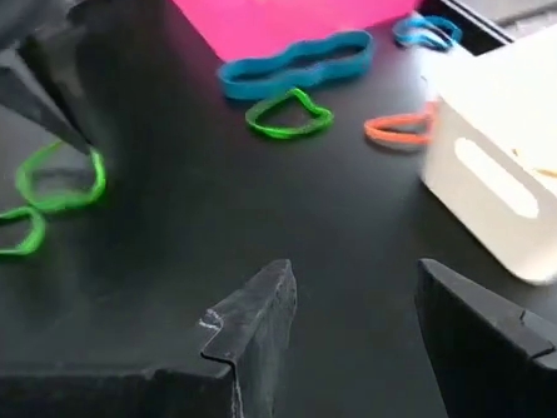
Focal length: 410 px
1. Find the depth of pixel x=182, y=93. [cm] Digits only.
36.2
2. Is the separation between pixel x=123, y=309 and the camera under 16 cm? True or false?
False.
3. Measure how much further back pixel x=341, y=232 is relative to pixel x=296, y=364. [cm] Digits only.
5.1
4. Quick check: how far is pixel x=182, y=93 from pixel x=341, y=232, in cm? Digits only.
19.0
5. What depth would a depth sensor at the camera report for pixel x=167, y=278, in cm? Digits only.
26.0
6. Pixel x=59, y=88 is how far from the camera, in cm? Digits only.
26.9
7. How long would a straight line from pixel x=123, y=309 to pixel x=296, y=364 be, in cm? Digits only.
10.6
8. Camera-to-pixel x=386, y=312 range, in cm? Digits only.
24.4
